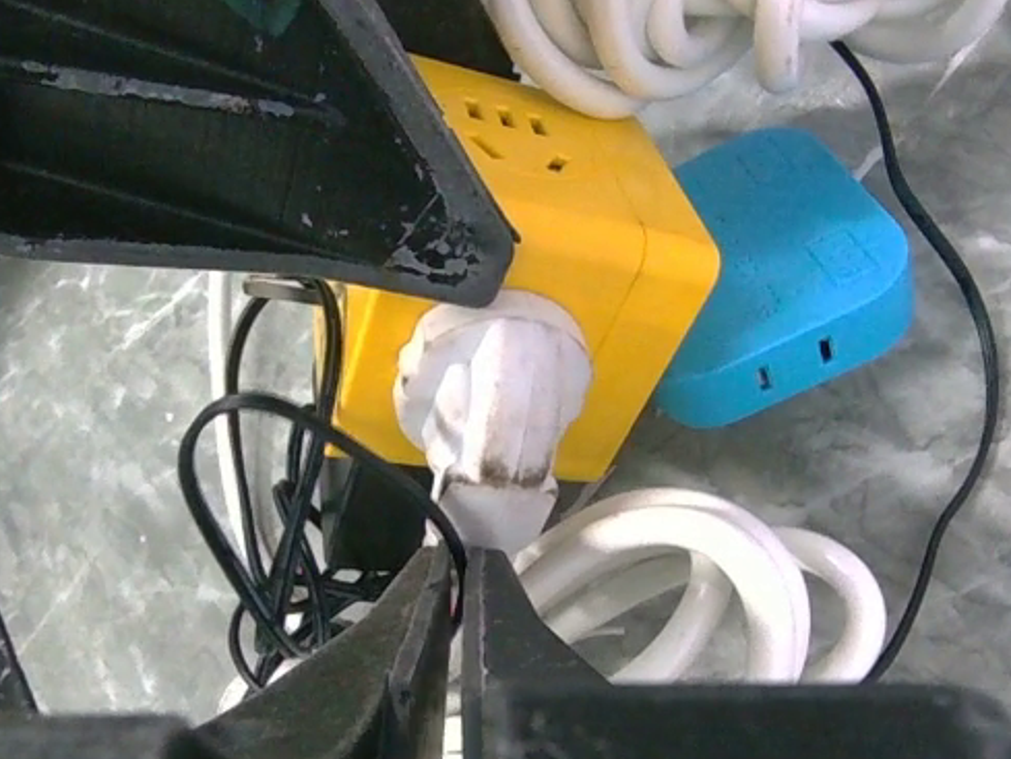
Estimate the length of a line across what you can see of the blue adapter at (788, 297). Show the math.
True size: about 5.6 cm
Opposite edges: (779, 402), (804, 134)
Size in the image = sqrt((804 - 779)^2 + (402 - 134)^2) = 269 px
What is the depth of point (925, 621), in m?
0.179
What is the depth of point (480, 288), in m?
0.137
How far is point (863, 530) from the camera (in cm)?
18.9
